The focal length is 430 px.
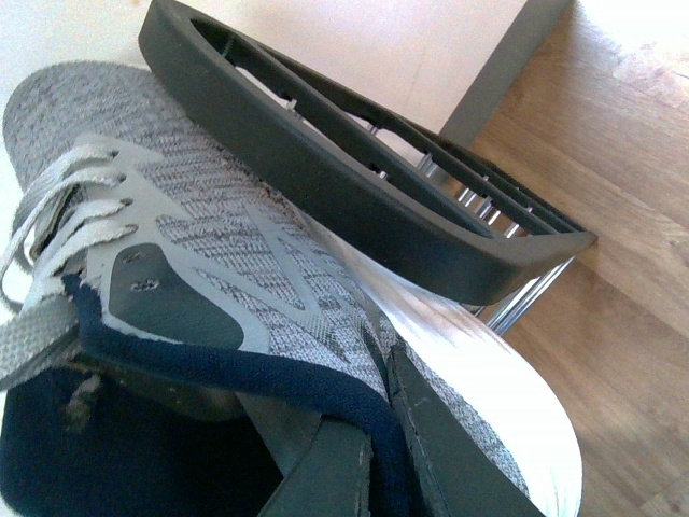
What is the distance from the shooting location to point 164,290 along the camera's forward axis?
0.085 metres

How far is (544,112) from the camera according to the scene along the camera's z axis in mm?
619

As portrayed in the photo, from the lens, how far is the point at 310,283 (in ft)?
0.323

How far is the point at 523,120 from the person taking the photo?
63.6cm

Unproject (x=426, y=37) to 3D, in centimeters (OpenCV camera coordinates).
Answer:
(7.8, -21.5, 40.4)

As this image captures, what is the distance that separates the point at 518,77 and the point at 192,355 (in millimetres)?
695

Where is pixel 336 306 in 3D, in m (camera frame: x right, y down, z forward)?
(-0.002, 0.009, 0.094)

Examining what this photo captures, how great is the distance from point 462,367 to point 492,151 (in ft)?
1.984

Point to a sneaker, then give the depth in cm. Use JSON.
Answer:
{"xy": [248, 247], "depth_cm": 10.6}

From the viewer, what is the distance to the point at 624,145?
22.11 inches

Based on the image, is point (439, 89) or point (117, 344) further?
point (439, 89)

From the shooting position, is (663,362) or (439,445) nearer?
(439,445)

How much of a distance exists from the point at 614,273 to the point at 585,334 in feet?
0.304

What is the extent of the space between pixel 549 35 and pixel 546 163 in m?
0.182

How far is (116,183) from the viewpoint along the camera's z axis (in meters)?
0.121

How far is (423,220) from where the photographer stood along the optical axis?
0.126 metres

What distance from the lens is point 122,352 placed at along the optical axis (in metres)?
0.075

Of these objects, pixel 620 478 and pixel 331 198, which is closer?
pixel 331 198
